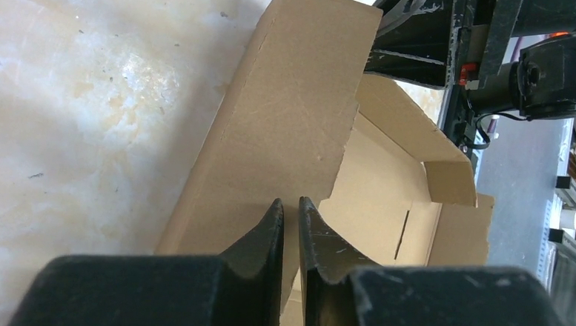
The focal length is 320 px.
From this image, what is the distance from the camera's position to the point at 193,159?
0.730 ft

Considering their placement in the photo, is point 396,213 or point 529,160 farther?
point 529,160

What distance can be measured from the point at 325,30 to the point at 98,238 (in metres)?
0.180

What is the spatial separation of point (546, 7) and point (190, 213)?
203 mm

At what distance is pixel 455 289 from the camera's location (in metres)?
0.032

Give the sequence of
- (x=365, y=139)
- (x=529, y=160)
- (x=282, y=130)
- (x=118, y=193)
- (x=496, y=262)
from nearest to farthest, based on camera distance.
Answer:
(x=282, y=130) < (x=118, y=193) < (x=365, y=139) < (x=496, y=262) < (x=529, y=160)

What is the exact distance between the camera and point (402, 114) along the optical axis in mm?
294

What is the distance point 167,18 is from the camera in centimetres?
21.0

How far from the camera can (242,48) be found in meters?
0.243

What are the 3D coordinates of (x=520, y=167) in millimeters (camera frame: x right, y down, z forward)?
(435, 9, 588)

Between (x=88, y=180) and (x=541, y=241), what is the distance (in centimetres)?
81.6

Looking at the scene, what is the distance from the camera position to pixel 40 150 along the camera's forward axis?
172mm

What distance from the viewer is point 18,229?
16.7 cm

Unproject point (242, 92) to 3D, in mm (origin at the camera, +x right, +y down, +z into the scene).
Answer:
(-25, -38, 172)

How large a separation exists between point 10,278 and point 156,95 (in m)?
0.191

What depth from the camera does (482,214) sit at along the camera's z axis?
38.4 centimetres

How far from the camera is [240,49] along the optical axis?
9.55 inches

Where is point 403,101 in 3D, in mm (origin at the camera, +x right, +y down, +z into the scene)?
(99, -53, 273)

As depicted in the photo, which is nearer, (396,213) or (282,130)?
(282,130)

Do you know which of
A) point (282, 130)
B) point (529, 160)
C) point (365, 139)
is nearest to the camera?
point (282, 130)

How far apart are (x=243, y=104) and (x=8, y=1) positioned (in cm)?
12.9

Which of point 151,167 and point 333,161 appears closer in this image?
point 333,161
